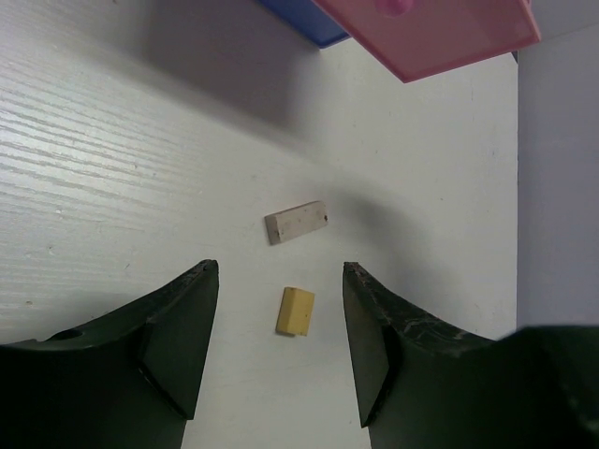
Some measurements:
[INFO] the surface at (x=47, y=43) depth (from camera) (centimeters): 17
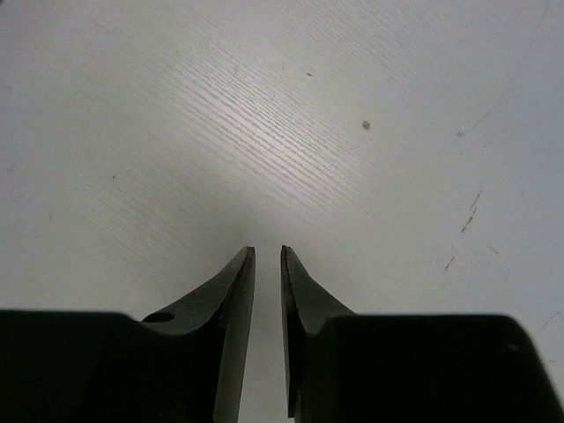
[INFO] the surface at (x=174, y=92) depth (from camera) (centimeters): 24
